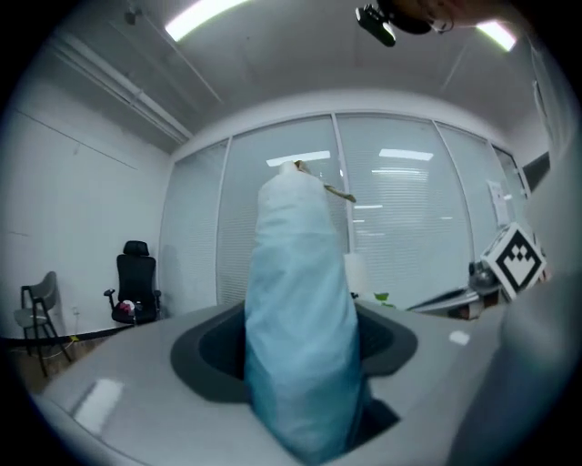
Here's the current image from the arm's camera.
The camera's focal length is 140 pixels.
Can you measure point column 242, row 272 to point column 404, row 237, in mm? 1211 millimetres
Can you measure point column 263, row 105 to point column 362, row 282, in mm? 1997 millimetres
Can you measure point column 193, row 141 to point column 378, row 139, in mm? 2286 millimetres
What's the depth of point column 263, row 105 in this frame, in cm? 127.0 centimetres
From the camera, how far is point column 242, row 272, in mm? 1016 millimetres
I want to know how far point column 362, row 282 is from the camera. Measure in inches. 22.5 inches
